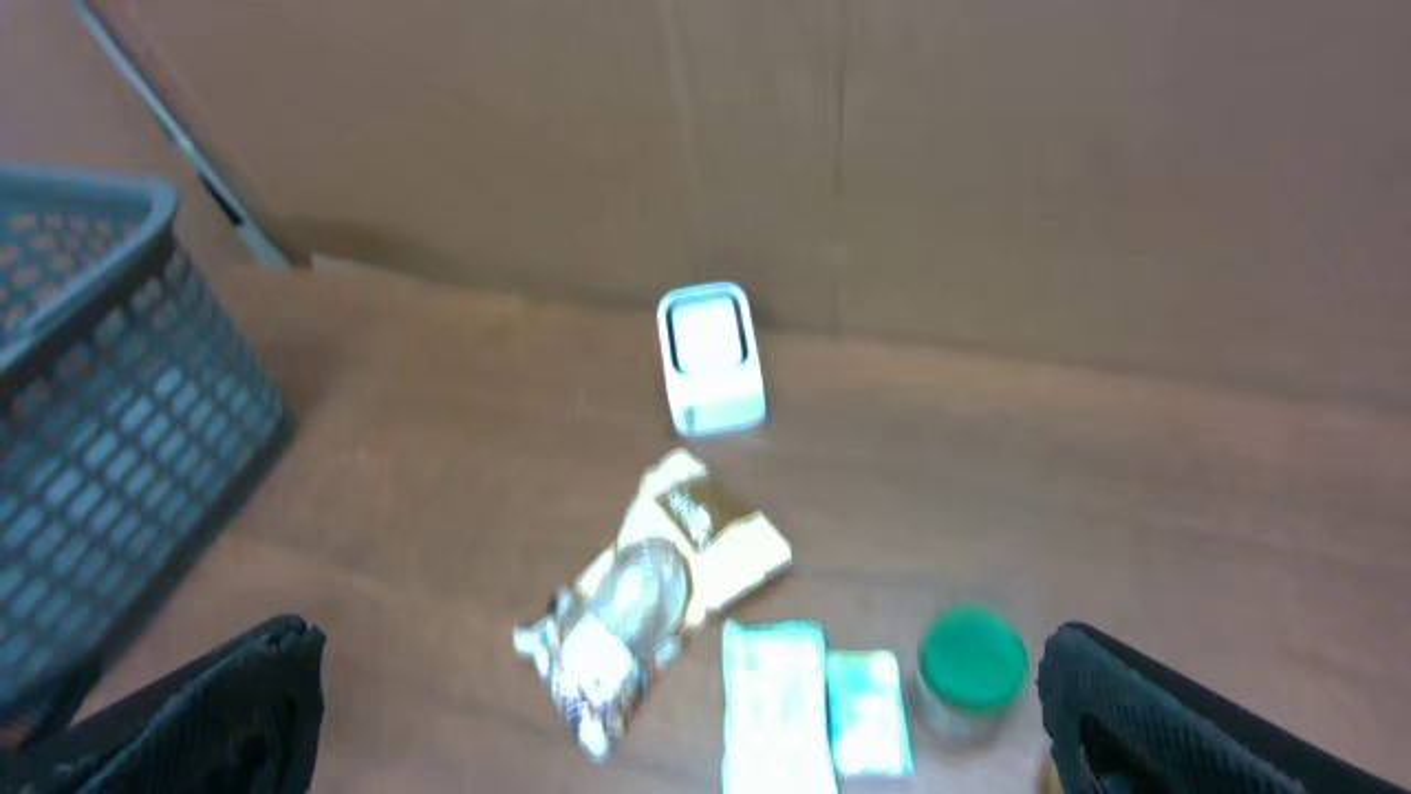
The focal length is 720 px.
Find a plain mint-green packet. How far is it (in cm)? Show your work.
Location: (869, 735)
Edges: (831, 715), (905, 711)
Size in pixels = √((905 - 831)² + (715 - 711)²) = 74 px
True size ≈ 5.1 cm
Depth = focal length × true size / size in pixels = 720 × 5.1 / 74 = 49.6 cm
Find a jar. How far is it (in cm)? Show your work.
Location: (973, 658)
Edges: (918, 677), (1024, 677)
Size in pixels = 1024 - 918 = 106 px
True size ≈ 6.4 cm
Depth = focal length × true size / size in pixels = 720 × 6.4 / 106 = 43.5 cm
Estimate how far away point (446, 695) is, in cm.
57.4
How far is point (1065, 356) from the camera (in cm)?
68.7
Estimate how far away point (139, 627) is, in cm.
64.6
